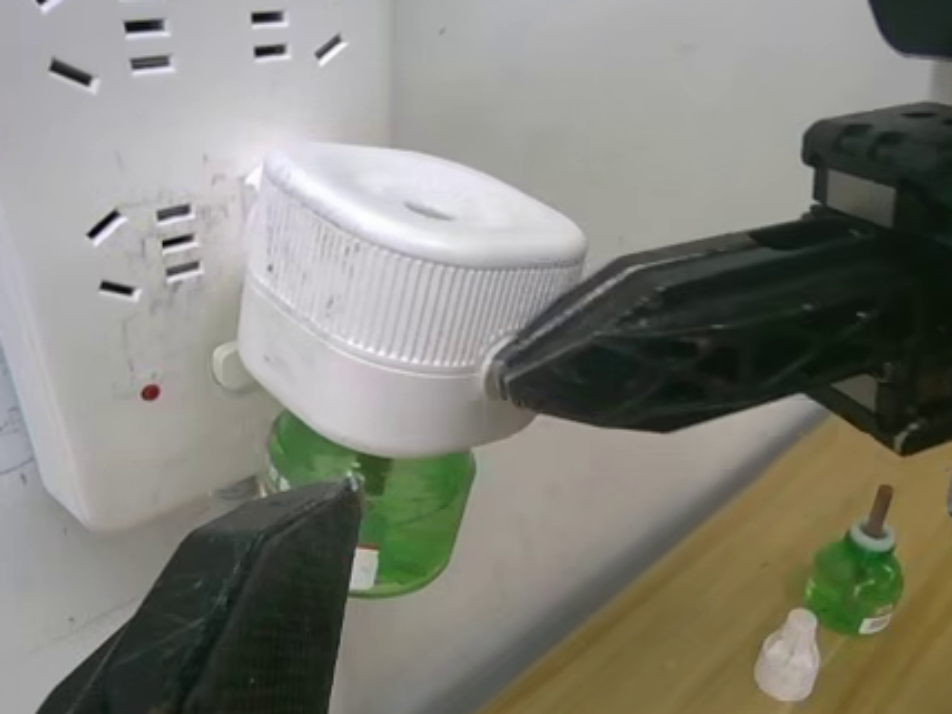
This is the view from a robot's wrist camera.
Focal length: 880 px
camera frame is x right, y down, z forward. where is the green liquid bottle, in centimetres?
(-4.0, 1.6, 16.9)
